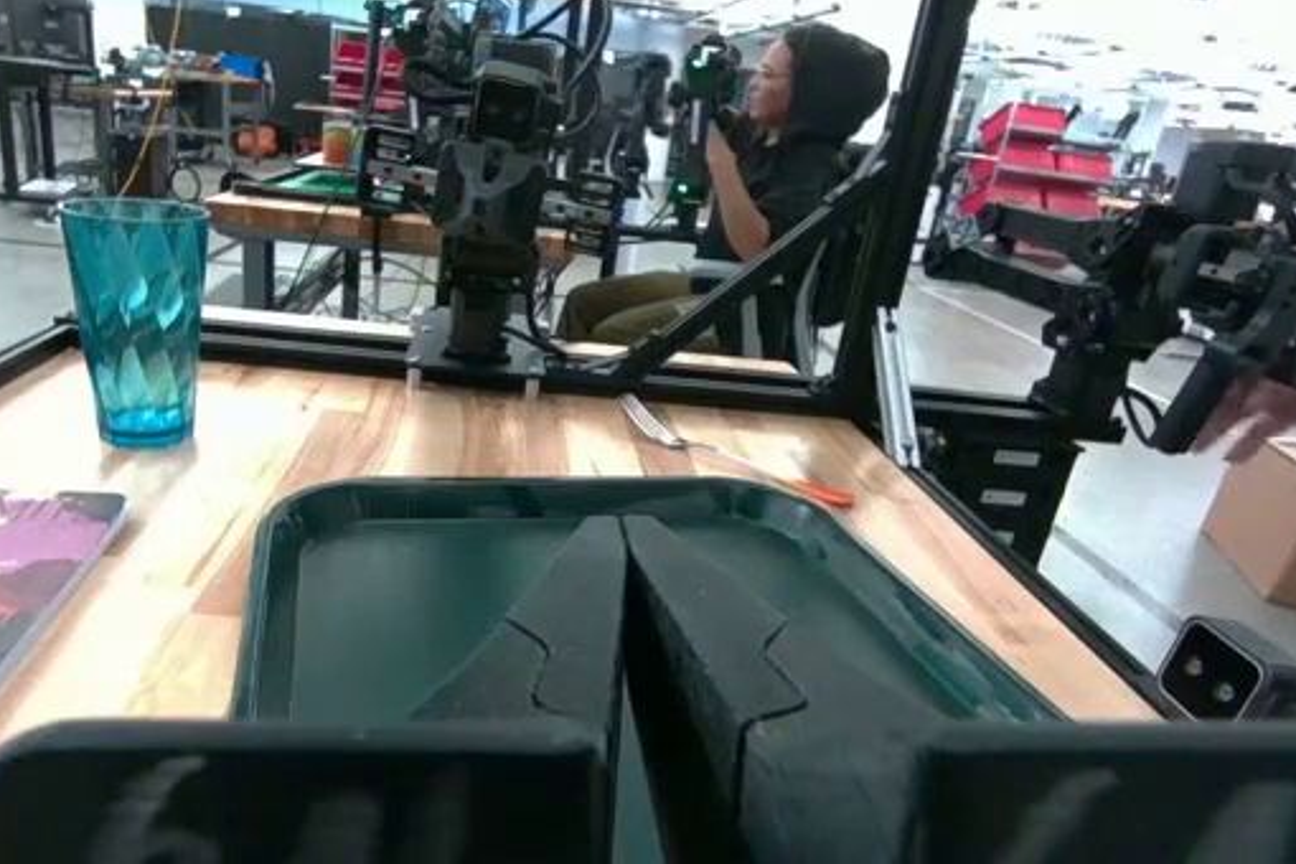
### Which way must the camera pan, left or right, for the cup at pixel (135, 240) to leave the frame without ever passing the middle?
right

### Would the right arm have the shorter reach to the cup at pixel (135, 240), if arms stood at the photo's left and right edges?
no

### A graduated filter darkens the photo progressively toward its top edge. Which of the cup at pixel (135, 240) or the fork at pixel (644, 420) gets darkened more?
the cup

### Zoomed in at the bottom of this image and scrolling up, which of the fork at pixel (644, 420) or the cup at pixel (135, 240) comes into view first?
the fork

